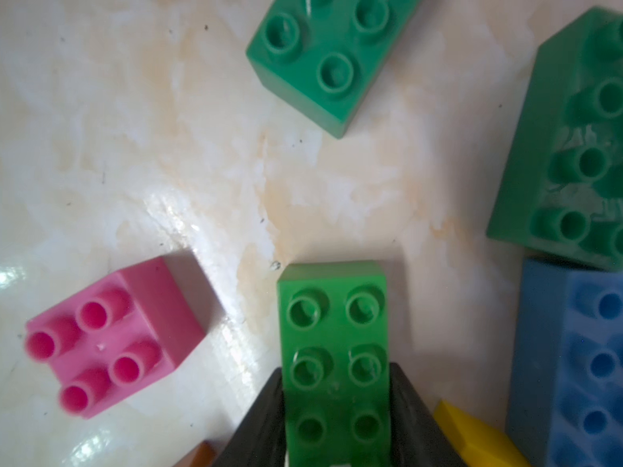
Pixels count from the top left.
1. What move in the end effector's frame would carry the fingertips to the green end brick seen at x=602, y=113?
right by 7.1 centimeters / up by 8.2 centimeters / forward by 1.6 centimeters
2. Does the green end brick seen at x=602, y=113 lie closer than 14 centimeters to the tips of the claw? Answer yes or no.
yes
